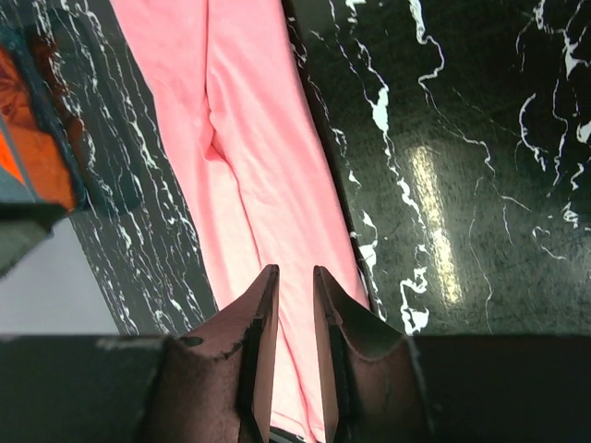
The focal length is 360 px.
Q: Align with the pink cloth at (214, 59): left or right?
A: Confirmed: left.
Q: Measured only along the gripper's pointing direction, how far away from the fingertips is the pink cloth?
A: 23cm in the pointing direction.
